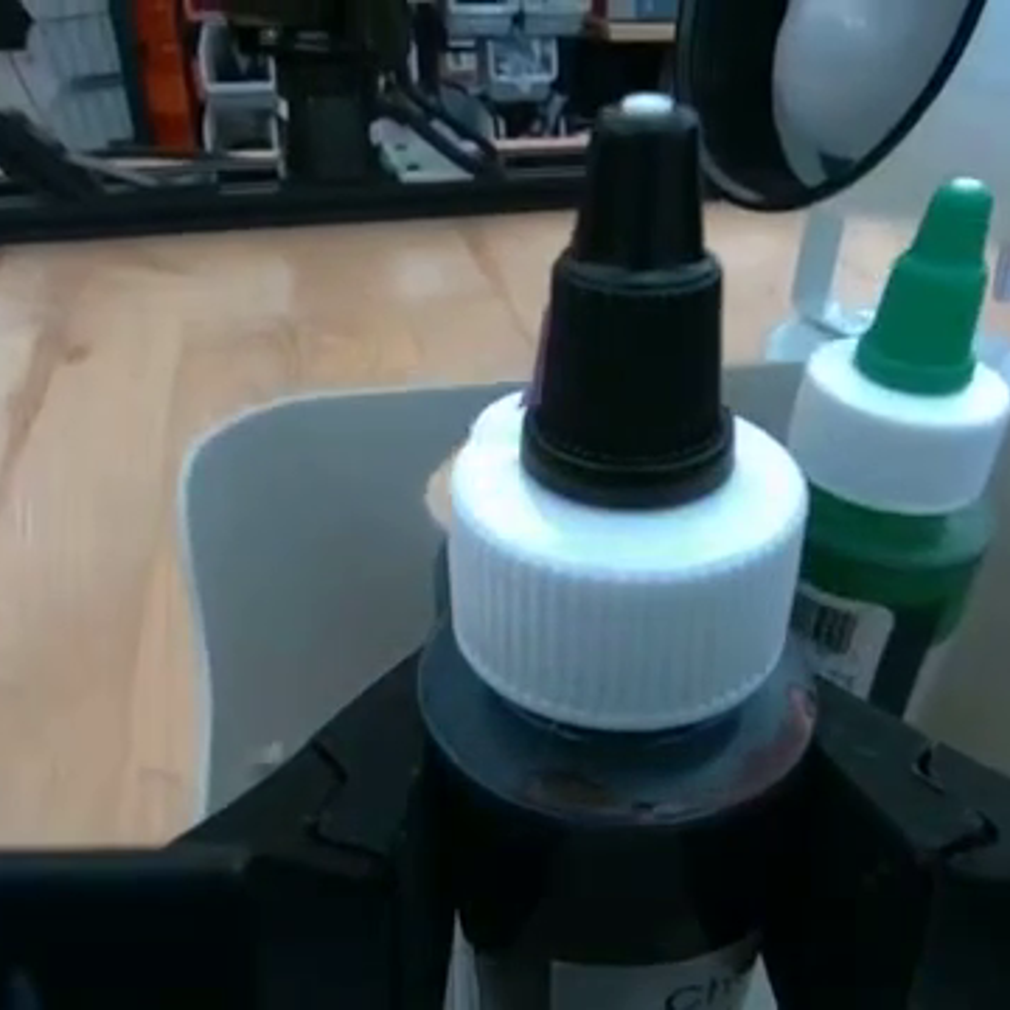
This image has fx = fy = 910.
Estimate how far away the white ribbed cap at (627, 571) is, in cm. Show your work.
Real span ~ 2.7 cm
Endpoints: (450, 554), (791, 587)
Apparent span = sqrt((791 - 450)**2 + (587 - 554)**2) = 343 px
Depth = focal length * real span / apparent span = 910 * 2.7 / 343 = 7.2 cm
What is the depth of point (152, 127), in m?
2.200
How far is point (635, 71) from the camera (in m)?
2.097
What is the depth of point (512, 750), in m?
0.075
